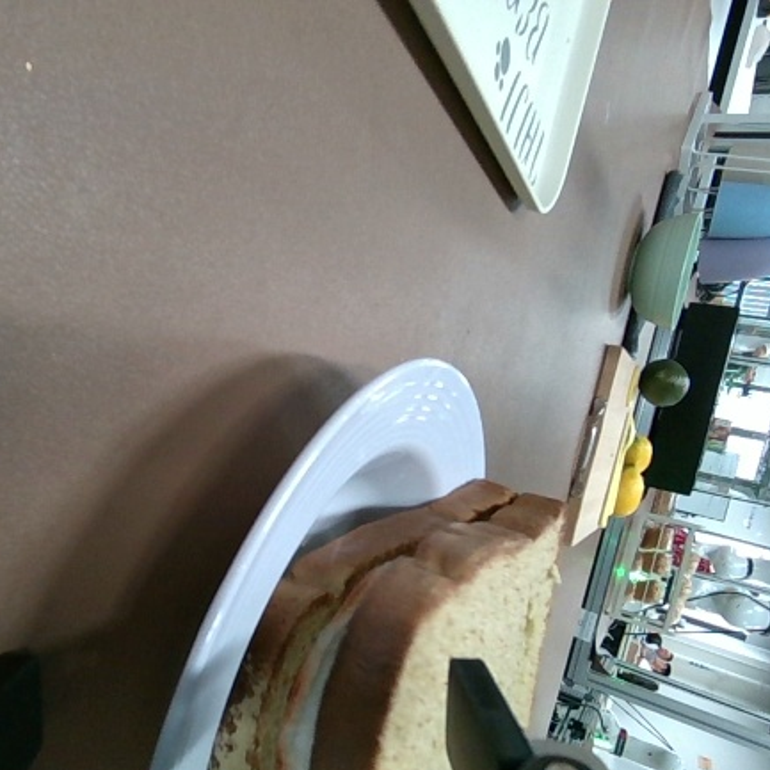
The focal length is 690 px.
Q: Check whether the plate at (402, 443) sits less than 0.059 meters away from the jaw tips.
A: no
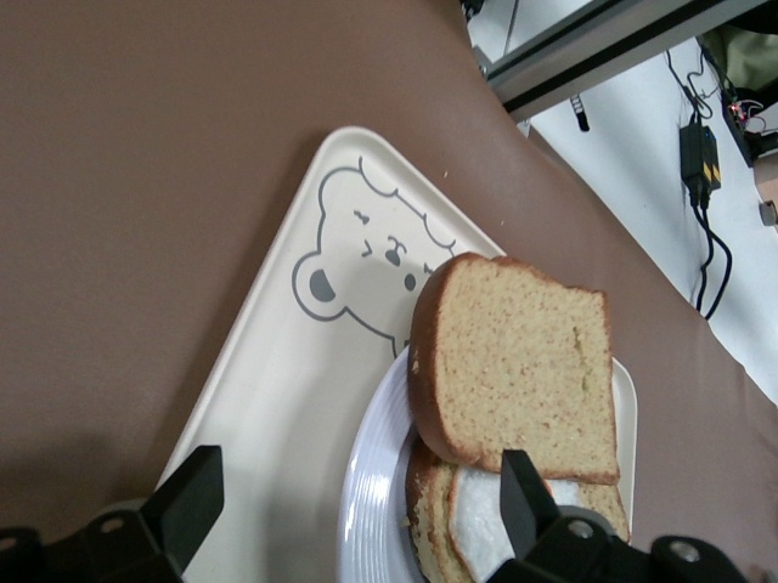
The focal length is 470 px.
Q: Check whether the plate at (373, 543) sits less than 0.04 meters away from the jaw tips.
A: no
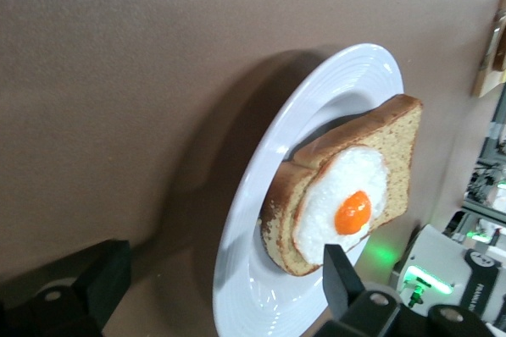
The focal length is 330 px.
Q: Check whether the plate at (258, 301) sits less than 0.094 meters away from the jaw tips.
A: yes
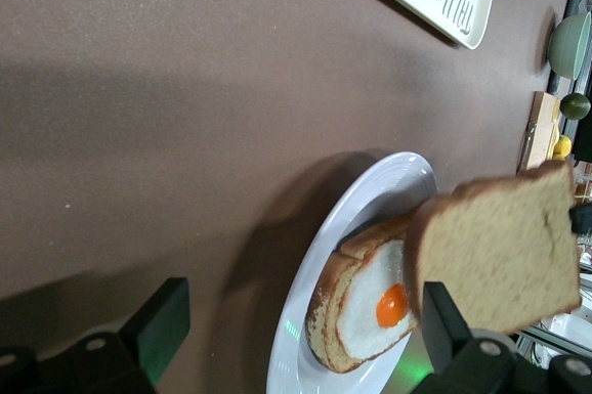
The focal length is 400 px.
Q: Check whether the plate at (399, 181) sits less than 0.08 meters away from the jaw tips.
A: no
